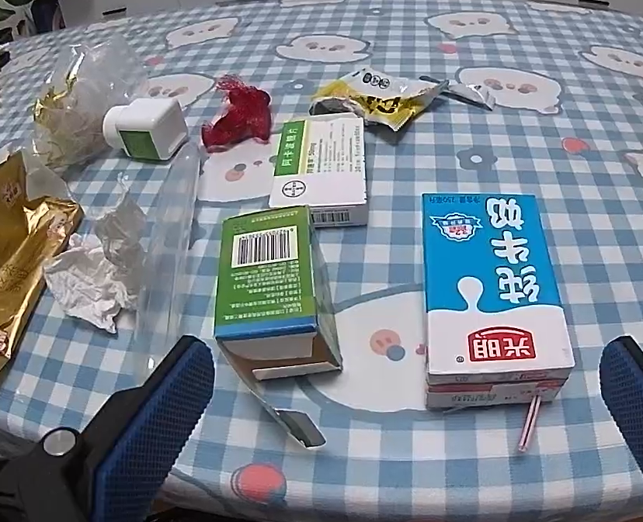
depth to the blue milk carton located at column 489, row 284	21.4 cm
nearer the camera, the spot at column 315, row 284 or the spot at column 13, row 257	the spot at column 315, row 284
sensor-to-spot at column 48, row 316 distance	28.5 cm
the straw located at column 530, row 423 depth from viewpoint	19.5 cm
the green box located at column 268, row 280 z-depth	22.2 cm
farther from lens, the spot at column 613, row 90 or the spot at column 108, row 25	the spot at column 108, row 25
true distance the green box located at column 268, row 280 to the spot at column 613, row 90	38.2 cm
